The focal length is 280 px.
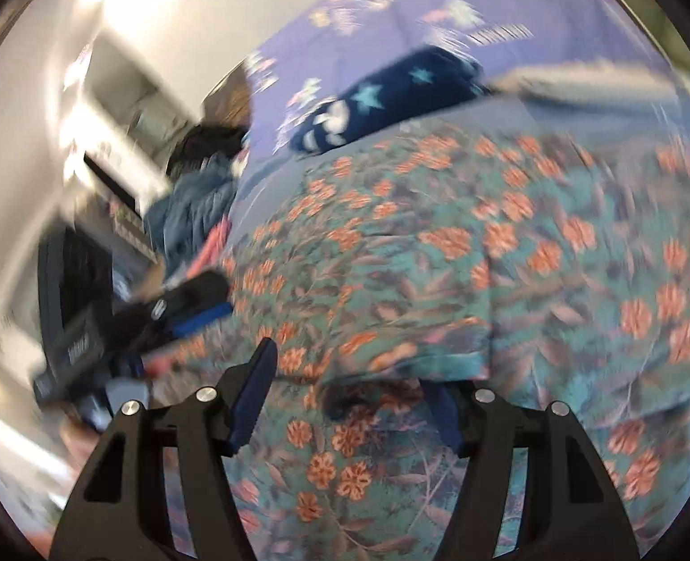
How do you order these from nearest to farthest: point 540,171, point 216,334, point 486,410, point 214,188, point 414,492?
point 486,410 < point 414,492 < point 540,171 < point 216,334 < point 214,188

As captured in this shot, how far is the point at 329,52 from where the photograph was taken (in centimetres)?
73.3

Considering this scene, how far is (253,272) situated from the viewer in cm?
28.2

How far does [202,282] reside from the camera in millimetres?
124

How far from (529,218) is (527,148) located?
0.240 feet

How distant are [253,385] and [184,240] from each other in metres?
0.945

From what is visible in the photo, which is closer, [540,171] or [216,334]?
[540,171]

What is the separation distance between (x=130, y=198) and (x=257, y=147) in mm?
3434

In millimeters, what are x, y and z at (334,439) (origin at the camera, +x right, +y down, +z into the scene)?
(-6, 87, 132)

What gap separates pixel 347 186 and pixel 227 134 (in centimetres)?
110.1

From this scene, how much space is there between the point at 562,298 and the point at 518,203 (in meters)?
0.069

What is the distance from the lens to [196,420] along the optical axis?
0.211 ft

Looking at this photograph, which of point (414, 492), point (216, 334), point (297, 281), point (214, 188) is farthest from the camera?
point (214, 188)

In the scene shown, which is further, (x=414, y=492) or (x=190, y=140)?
(x=190, y=140)

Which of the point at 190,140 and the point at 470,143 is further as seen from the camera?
the point at 190,140

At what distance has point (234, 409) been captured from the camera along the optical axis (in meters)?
0.074

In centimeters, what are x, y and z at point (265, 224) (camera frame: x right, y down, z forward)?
(-10.2, -7.1, 33.6)

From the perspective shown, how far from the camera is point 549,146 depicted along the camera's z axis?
14.2cm

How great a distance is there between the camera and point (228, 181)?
3.013 feet

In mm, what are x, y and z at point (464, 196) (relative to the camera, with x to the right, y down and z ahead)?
(84, -58, 173)

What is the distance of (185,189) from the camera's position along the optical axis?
0.883 metres

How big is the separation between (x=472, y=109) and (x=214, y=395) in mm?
338

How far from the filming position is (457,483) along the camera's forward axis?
87 mm
